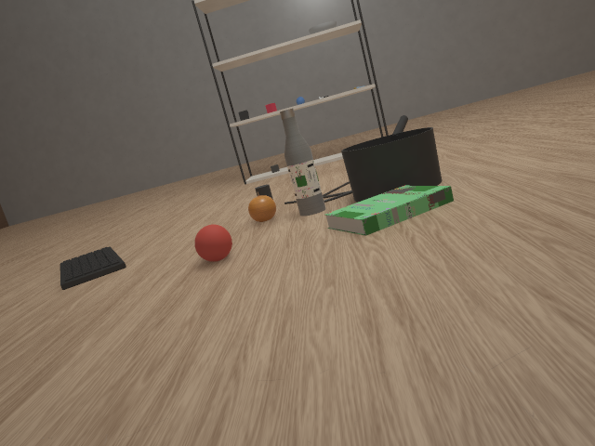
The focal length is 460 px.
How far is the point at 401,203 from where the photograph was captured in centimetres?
76.5

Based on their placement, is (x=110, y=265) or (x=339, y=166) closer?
(x=110, y=265)

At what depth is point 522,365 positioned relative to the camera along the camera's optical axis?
1.043ft

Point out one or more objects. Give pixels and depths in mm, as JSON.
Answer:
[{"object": "keyboard", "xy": [89, 267], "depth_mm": 1006}, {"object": "book", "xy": [389, 208], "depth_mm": 755}, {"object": "pot", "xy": [392, 162], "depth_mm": 923}, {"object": "bottle", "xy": [301, 168], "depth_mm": 989}]

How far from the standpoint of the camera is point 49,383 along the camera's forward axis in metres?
0.493

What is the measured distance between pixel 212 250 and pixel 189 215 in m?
0.798

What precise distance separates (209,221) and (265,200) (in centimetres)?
30.6

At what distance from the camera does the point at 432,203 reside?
0.785m

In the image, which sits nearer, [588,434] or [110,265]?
[588,434]

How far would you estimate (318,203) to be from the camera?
1.010 m

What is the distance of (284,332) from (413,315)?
128 millimetres

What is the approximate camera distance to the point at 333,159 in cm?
203.9

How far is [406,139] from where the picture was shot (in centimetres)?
91.4

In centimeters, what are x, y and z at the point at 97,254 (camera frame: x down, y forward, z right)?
(7.8, 115.2, -50.5)

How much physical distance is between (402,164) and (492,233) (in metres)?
0.359

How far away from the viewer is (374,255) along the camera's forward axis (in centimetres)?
63.1

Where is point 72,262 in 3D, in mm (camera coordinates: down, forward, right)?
(97, 1128, -557)
